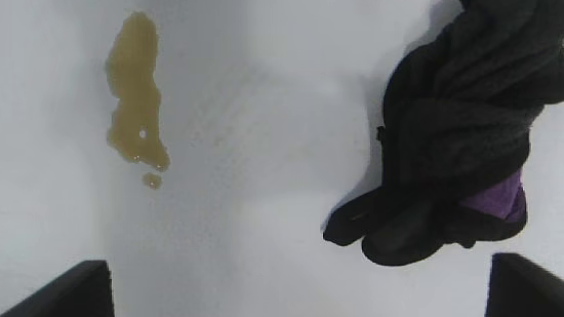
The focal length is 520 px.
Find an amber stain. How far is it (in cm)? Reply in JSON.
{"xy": [136, 95], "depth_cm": 28.1}
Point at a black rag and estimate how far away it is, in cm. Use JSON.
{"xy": [471, 110], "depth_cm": 19.8}
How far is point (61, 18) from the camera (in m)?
0.288
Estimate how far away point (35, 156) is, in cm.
30.5
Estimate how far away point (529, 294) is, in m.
0.101
